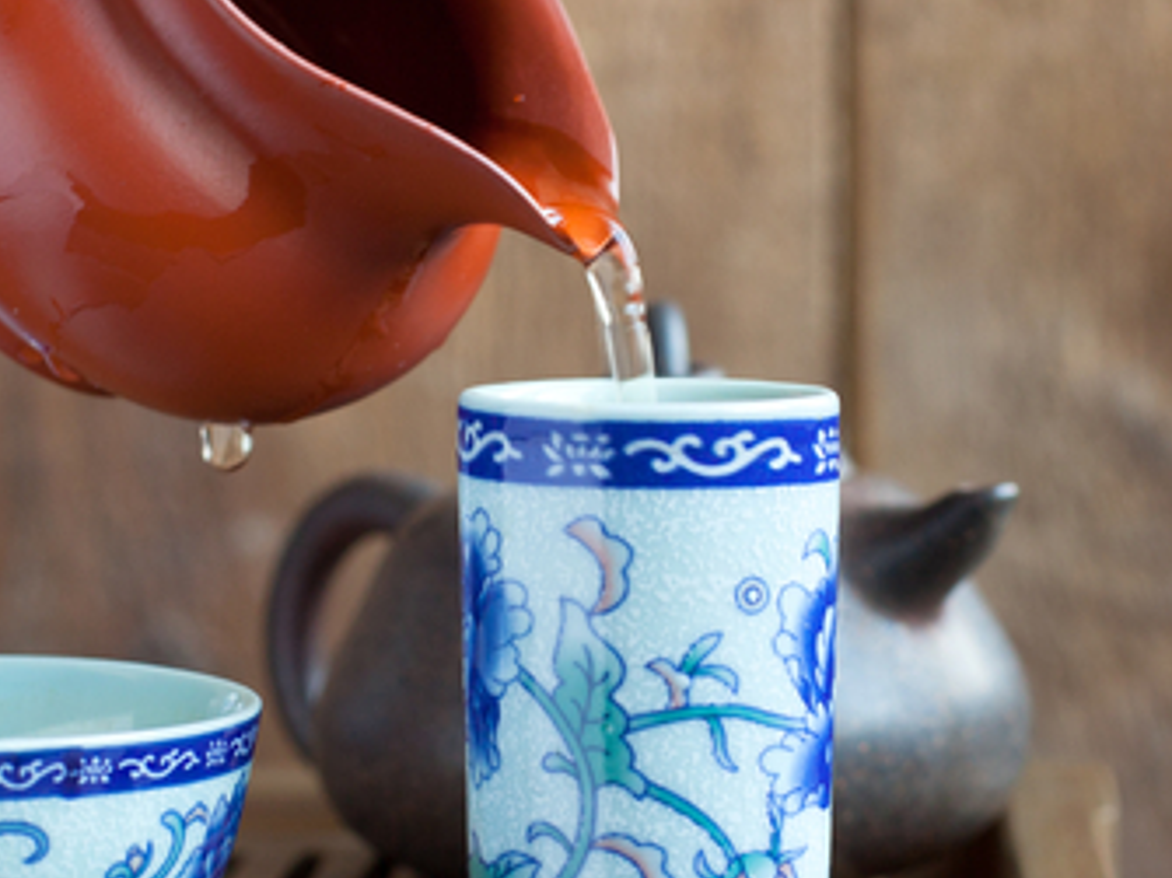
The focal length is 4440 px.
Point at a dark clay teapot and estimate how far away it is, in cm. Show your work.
Location: (879, 715)
Edges: (271, 659), (1019, 687)
Span in pixels = √((1019 − 271)² + (687 − 659)²) = 749 px
Real span ≈ 7.8 cm
Depth = focal length × real span / span in pixels = 4440 × 7.8 / 749 = 46.2 cm
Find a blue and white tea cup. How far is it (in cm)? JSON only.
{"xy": [652, 722], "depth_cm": 38.7}
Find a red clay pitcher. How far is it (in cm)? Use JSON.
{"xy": [215, 71], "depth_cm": 39.0}
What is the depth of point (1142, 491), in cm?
61.8
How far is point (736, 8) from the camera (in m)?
0.60
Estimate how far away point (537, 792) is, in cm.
39.2
